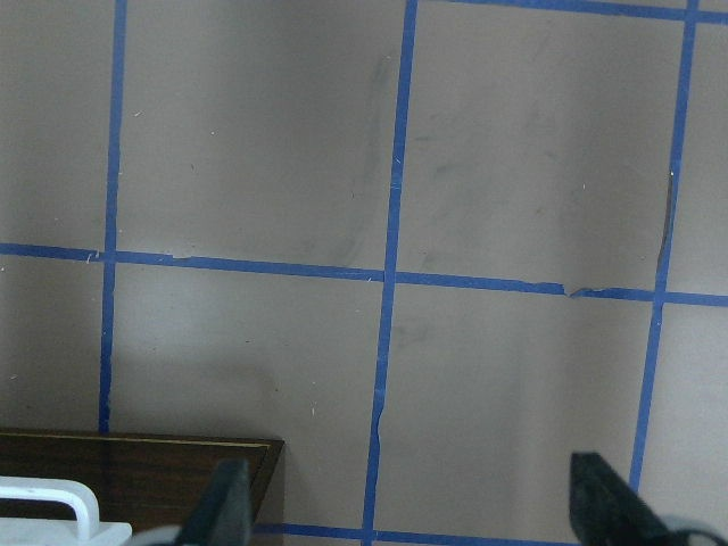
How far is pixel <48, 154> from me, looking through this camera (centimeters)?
roughly 45 centimeters
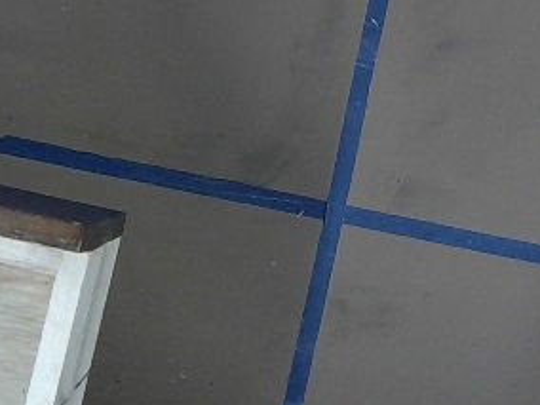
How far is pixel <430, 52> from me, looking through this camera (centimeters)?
roughly 45 centimeters
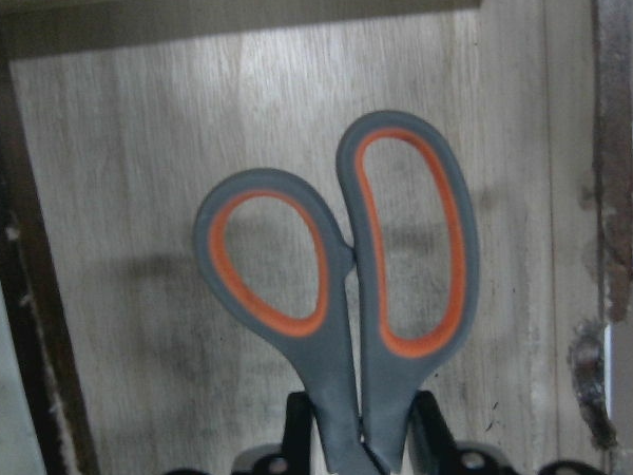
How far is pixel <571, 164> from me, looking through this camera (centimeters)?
roughly 16 centimeters
